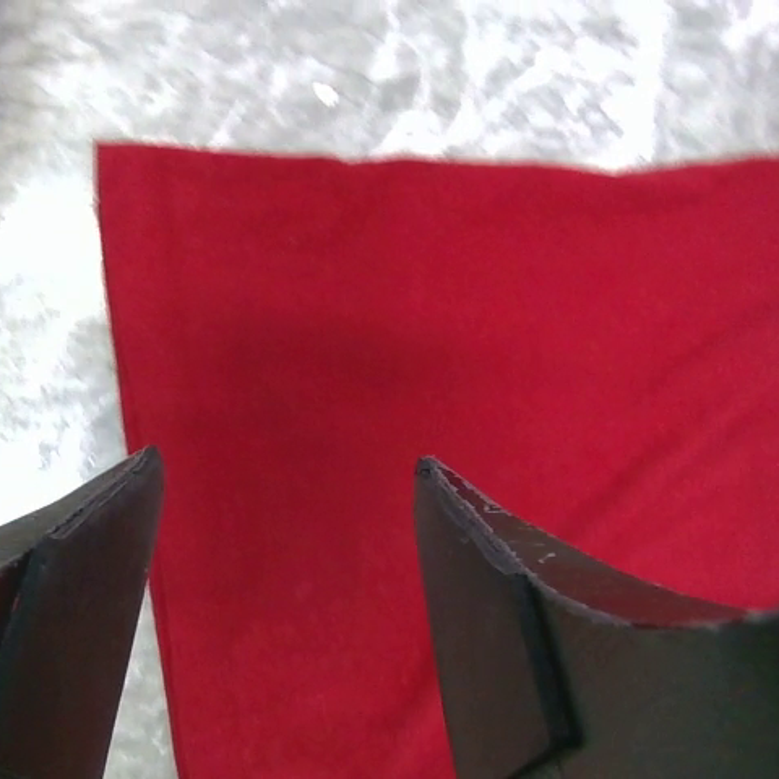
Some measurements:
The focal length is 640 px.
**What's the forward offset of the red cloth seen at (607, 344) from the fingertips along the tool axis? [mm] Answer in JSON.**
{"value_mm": 121}

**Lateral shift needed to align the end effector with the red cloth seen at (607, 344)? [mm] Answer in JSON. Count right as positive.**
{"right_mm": 139}

